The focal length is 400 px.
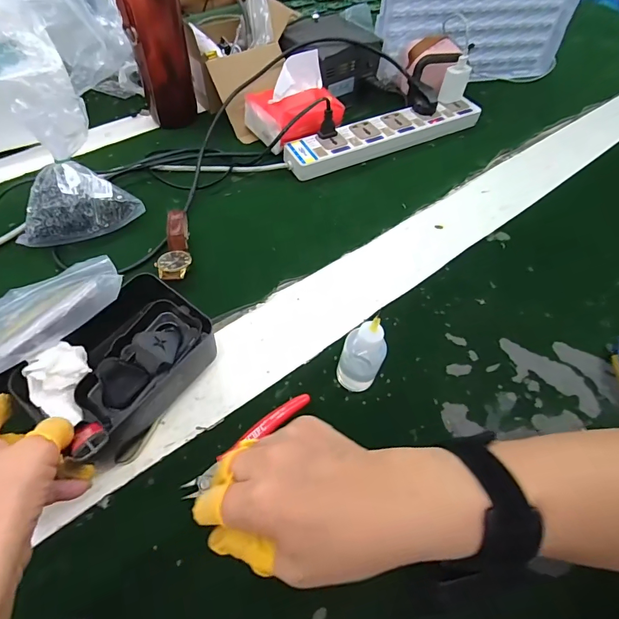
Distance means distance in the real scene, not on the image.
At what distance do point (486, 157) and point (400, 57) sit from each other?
217 mm

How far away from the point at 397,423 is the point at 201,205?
346mm

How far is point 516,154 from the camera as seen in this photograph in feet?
1.96

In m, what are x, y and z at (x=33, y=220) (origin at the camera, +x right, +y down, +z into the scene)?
(-0.311, -0.101, 0.420)

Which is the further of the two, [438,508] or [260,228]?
[260,228]

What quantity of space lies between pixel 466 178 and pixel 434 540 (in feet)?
1.56

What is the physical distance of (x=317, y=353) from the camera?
40.6 cm

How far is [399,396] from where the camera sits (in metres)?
0.39

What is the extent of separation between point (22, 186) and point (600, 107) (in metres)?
0.87

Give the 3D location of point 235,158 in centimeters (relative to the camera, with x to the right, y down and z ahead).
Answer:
(-10.4, -21.2, 53.3)

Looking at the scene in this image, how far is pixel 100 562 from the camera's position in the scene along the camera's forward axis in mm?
298

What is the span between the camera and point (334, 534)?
0.22m

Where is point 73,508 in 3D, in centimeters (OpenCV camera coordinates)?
(-18.4, 15.3, 31.5)

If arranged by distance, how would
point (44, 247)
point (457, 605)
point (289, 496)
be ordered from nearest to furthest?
point (289, 496) < point (457, 605) < point (44, 247)

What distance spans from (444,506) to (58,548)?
0.28m

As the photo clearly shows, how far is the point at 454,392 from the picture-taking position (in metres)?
0.40

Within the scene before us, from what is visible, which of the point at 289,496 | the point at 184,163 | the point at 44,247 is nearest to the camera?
the point at 289,496

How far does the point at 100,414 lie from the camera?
32.0 cm

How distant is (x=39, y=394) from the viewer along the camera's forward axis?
0.30 meters

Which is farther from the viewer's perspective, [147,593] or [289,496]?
[147,593]

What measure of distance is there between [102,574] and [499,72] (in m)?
0.89

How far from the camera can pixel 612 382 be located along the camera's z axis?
411 mm

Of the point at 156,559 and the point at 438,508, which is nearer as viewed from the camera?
the point at 438,508
